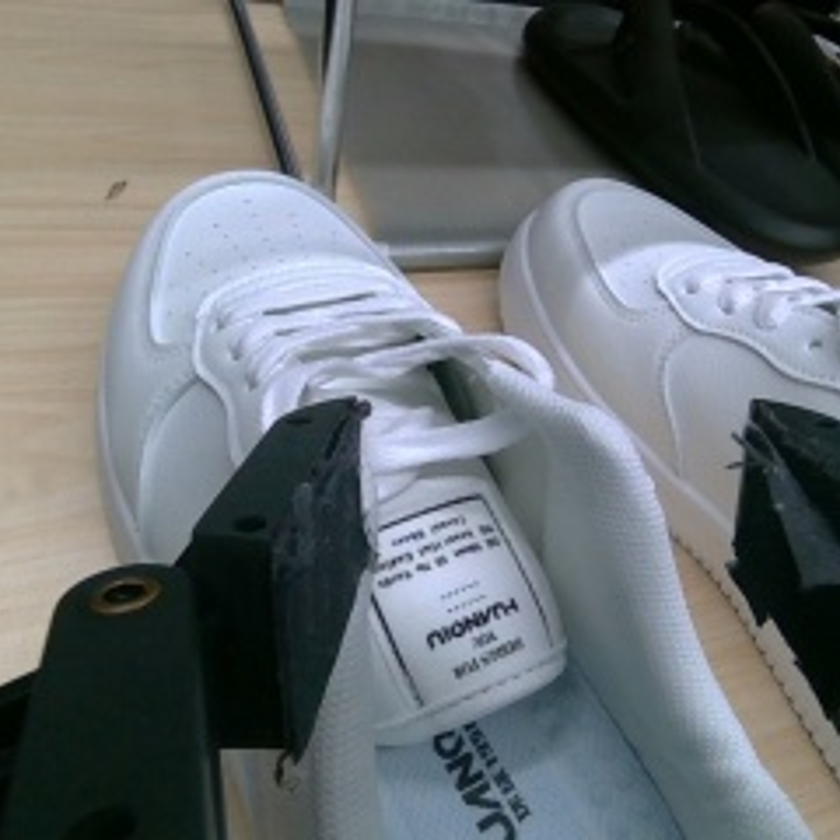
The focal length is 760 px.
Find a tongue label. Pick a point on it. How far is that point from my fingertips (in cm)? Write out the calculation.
Where the fingertips would meet: at (554, 470), depth: about 11.4 cm
Tongue label: at (460, 614), depth: about 16.0 cm
Forward = object depth - fingertip depth = 16.0 - 11.4 = 4.6 cm
Right of the fingertips: about -1.6 cm
Down from the fingertips: about 3.3 cm
Total distance = sqrt(forward^2 + right^2 + down^2) = sqrt(4.6^2 + (-1.6)^2 + 3.3^2) = 5.9 cm
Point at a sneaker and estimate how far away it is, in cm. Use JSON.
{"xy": [530, 719], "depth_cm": 17.4}
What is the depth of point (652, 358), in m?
0.239
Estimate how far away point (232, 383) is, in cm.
17.0
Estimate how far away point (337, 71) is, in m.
0.246
